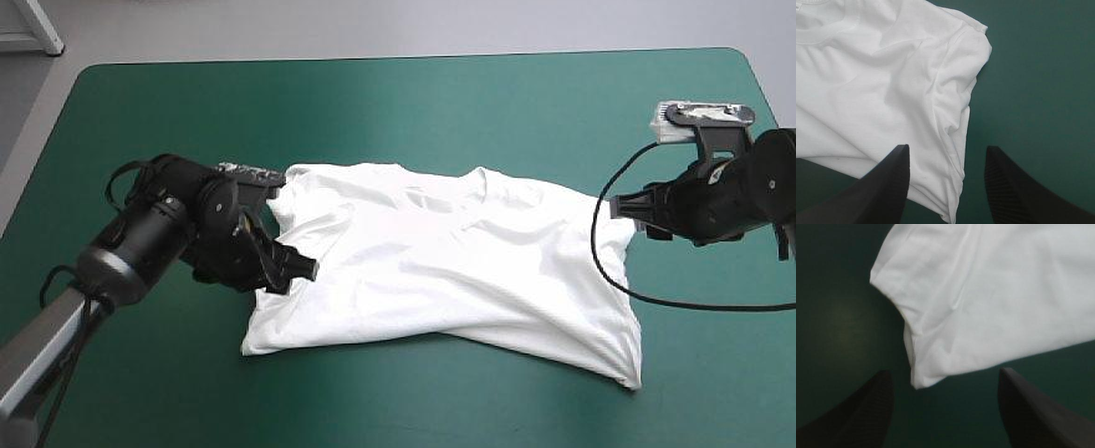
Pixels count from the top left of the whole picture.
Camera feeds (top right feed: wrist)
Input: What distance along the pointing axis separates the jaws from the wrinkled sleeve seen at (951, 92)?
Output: It's 19.1 cm.
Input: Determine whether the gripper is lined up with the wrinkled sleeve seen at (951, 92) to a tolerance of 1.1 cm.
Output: No.
